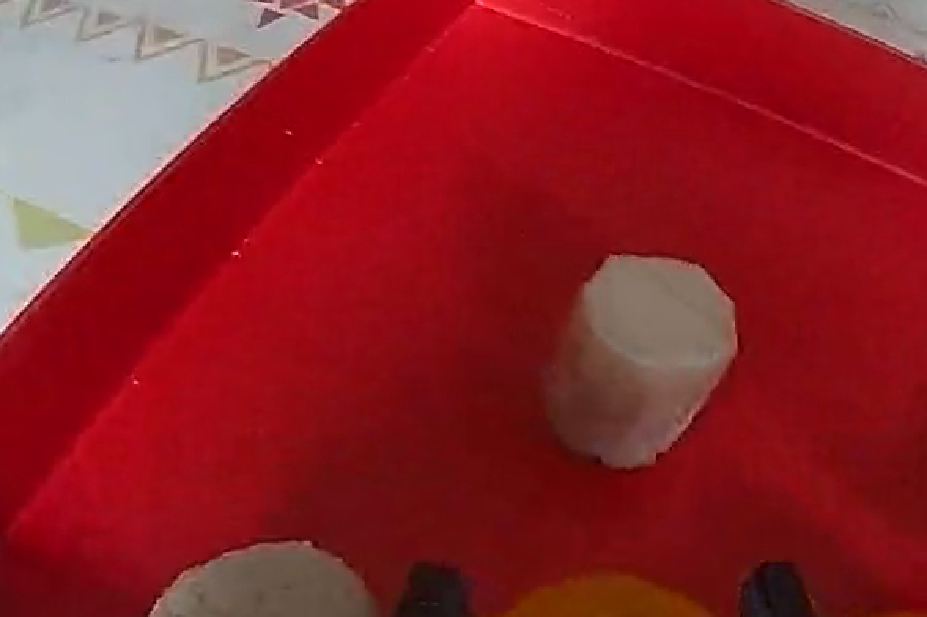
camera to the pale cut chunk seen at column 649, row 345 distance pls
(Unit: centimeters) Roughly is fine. approximately 15 centimeters
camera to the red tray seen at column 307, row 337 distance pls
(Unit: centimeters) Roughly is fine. approximately 18 centimeters
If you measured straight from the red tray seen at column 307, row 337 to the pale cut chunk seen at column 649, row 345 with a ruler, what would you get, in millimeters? approximately 68 millimeters
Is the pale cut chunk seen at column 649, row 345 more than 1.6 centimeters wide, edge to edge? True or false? true
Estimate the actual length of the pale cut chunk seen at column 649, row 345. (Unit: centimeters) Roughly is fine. approximately 4 centimeters
